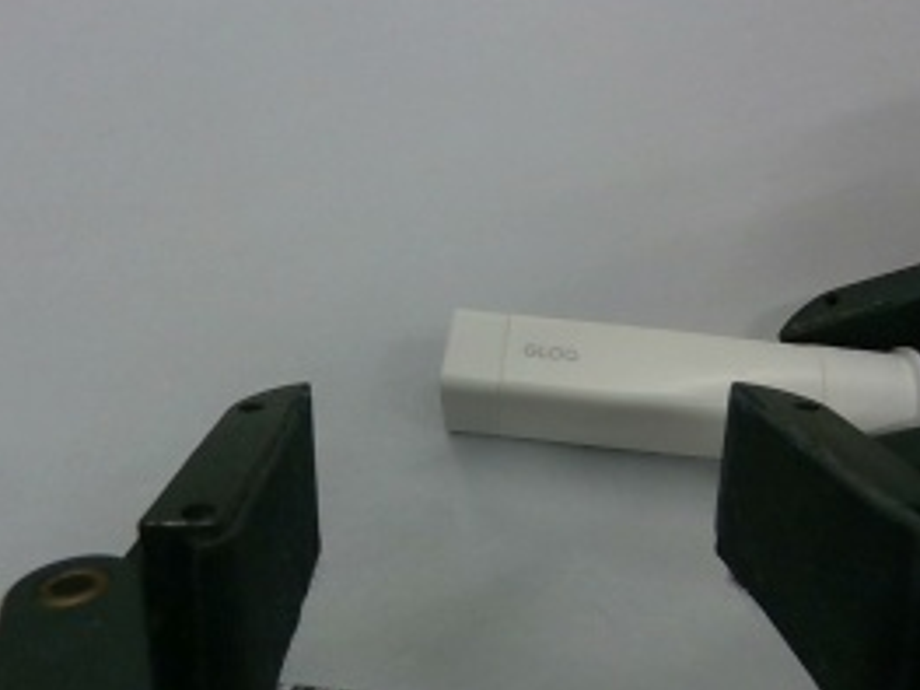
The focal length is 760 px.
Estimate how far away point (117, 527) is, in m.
0.15
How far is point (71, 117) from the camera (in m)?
0.22
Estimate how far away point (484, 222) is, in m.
0.20
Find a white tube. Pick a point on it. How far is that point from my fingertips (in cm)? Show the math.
Where the fingertips would meet: pixel (523, 436), depth ~ 11.4 cm
White tube: pixel (613, 387), depth ~ 14.5 cm
Forward = object depth - fingertip depth = 14.5 - 11.4 = 3.1 cm
Right of the fingertips ~ 2.0 cm
Down from the fingertips ~ -0.7 cm
Total distance = sqrt(forward**2 + right**2 + down**2) = sqrt(3.1**2 + 2.0**2 + (-0.7)**2) = 3.8 cm
